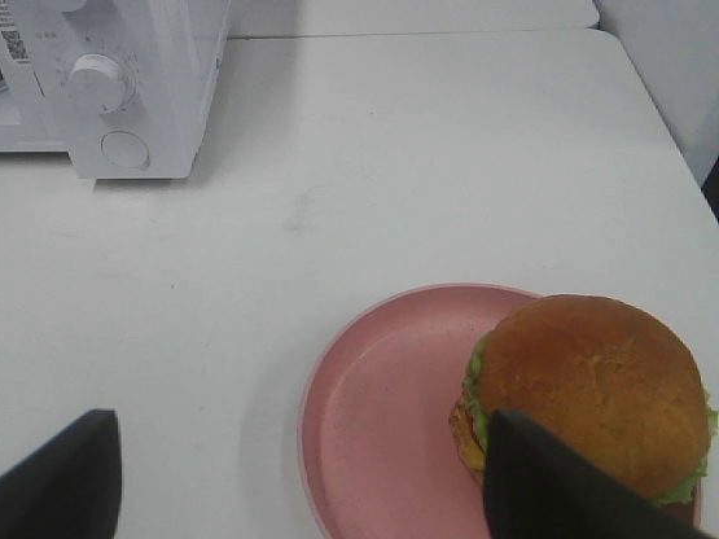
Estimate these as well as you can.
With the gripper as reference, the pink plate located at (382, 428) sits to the right.
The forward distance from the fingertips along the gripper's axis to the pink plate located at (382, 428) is 22.2 cm.
